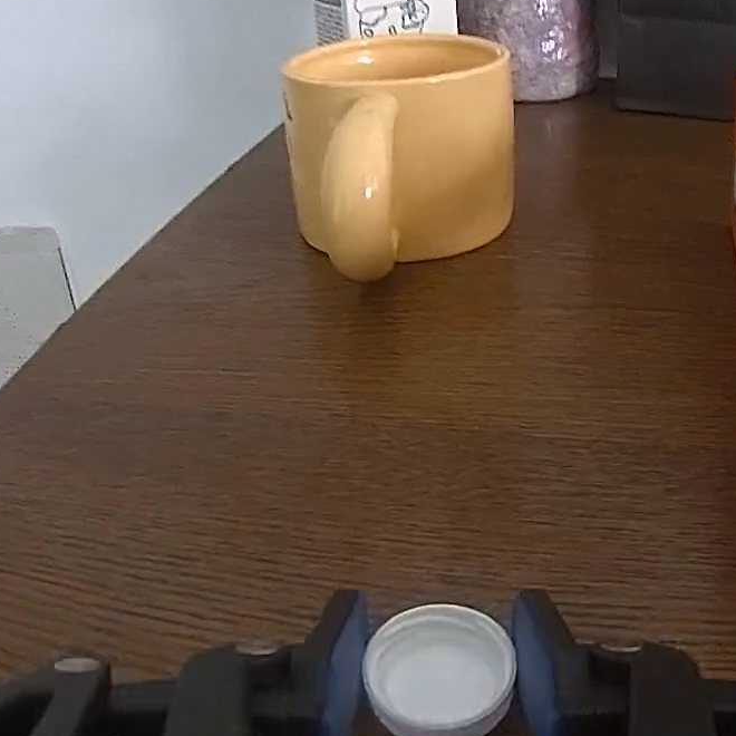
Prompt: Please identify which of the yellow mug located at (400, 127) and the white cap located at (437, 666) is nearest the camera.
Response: The nearer to the camera, of the yellow mug located at (400, 127) and the white cap located at (437, 666), is the white cap.

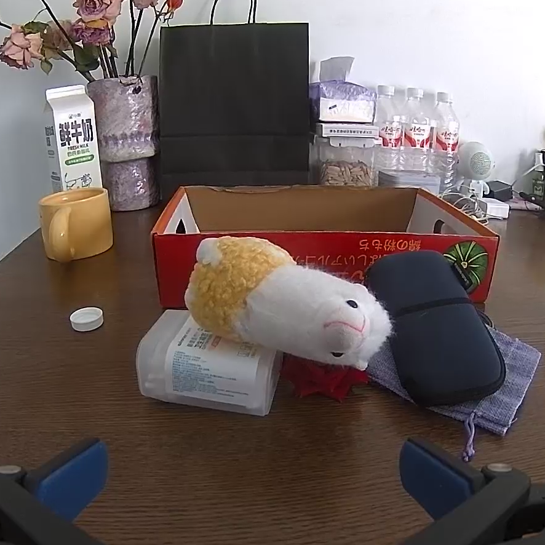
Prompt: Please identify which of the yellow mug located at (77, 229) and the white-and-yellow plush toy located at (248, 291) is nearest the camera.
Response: The nearer to the camera, of the yellow mug located at (77, 229) and the white-and-yellow plush toy located at (248, 291), is the white-and-yellow plush toy.

